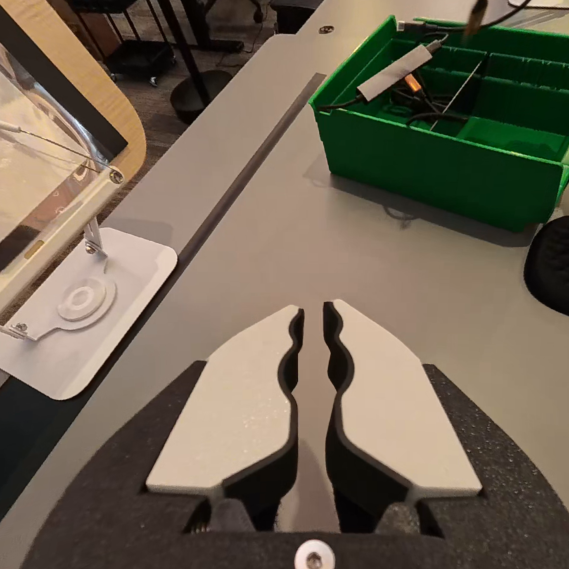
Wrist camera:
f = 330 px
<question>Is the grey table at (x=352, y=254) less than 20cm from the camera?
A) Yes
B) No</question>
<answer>B)</answer>
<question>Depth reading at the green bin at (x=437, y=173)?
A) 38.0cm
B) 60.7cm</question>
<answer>A)</answer>
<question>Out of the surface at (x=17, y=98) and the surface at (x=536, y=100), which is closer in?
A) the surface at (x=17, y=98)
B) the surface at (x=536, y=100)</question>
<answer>A)</answer>
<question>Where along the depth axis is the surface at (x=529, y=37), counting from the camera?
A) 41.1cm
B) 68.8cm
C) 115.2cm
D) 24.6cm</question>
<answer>A)</answer>
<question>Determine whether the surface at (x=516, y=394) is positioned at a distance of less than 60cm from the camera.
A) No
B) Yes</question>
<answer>B)</answer>
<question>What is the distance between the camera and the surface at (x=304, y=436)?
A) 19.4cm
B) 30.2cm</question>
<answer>B)</answer>
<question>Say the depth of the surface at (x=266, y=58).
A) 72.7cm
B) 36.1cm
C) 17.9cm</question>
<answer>A)</answer>
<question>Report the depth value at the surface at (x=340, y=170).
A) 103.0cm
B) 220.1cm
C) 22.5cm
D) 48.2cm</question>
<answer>D)</answer>
